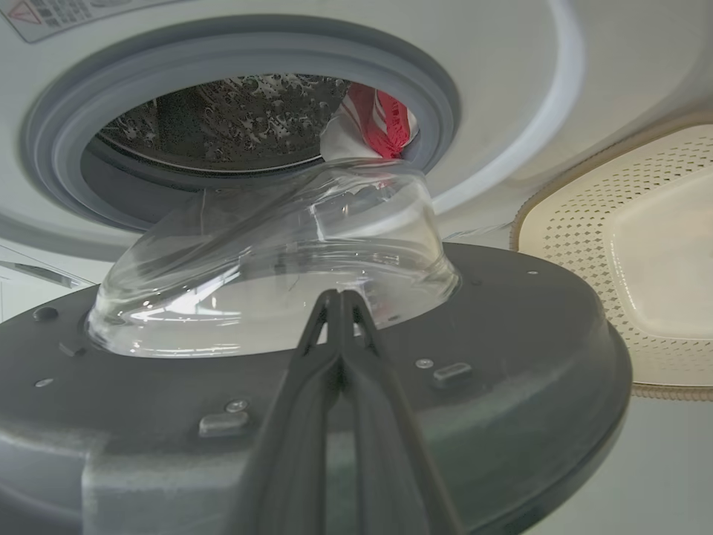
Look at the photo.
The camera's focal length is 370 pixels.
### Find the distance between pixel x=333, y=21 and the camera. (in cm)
About 17.2 centimeters.

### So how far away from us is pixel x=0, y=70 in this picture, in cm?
About 15.8 centimeters.

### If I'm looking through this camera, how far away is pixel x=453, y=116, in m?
About 0.260 meters.

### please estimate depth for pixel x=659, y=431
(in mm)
About 446 millimeters.

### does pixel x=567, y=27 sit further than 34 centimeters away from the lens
No.

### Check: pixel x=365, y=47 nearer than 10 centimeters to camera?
No.

